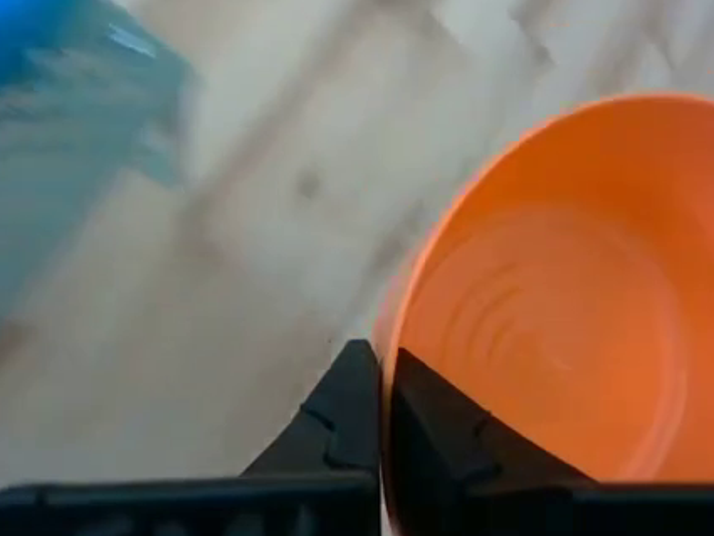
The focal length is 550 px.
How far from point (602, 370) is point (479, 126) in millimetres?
275

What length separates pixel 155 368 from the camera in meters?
0.308

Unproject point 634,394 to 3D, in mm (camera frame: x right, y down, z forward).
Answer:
(78, 36, 156)

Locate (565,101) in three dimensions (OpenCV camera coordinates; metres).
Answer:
(0.158, -0.126, 0.420)

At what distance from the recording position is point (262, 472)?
0.061 m

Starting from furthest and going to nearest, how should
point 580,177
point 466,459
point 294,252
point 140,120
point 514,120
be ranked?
point 514,120 → point 294,252 → point 140,120 → point 580,177 → point 466,459

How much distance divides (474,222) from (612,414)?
0.228ft

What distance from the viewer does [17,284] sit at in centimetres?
29.2

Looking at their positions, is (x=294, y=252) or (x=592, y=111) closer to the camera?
(x=592, y=111)

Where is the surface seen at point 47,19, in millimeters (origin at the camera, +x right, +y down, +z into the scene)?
(-97, -78, 166)

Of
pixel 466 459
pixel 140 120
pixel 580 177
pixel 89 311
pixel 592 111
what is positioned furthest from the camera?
pixel 89 311

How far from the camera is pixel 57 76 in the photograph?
18.5 centimetres

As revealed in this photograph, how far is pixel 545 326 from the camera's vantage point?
0.495ft

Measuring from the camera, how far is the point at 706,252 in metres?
0.148

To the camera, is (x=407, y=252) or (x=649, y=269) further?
(x=407, y=252)

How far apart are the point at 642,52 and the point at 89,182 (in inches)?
16.92

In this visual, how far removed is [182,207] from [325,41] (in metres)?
0.150

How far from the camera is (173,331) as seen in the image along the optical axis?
31.4cm

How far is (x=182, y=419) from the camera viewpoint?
310mm

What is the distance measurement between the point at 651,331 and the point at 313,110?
26.1 centimetres

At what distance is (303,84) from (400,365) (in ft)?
0.990

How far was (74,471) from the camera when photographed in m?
0.289
